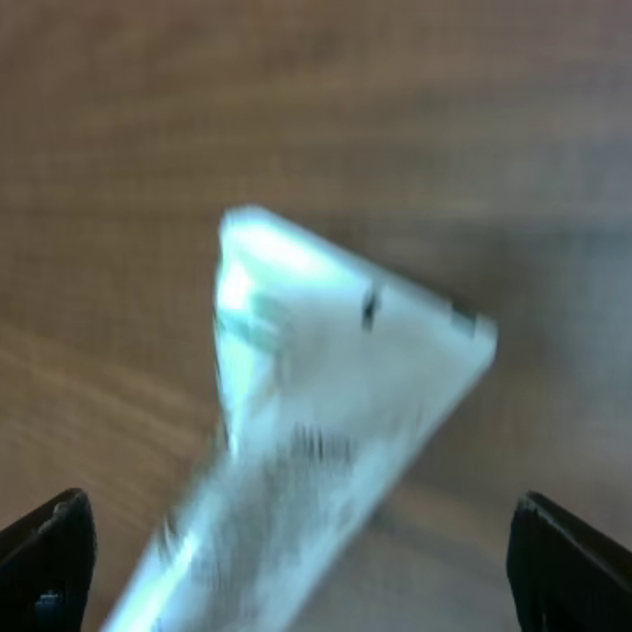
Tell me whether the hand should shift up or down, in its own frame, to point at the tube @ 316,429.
down
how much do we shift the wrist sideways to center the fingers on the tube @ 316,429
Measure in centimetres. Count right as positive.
+0.5
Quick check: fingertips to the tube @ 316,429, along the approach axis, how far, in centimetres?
5.8
